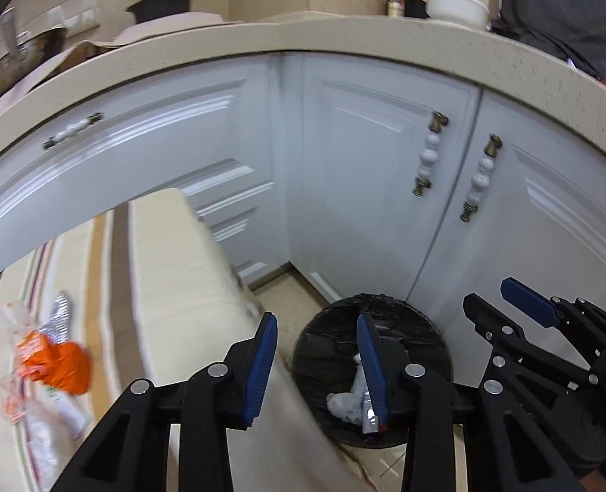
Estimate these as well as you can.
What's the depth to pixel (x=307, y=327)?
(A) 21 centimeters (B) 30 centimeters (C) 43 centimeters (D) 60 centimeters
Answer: (C)
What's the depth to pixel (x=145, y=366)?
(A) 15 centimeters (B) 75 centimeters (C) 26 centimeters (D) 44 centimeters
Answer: (A)
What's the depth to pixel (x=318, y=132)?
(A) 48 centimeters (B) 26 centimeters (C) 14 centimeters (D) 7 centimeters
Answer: (A)
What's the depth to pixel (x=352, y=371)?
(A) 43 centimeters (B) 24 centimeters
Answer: (A)
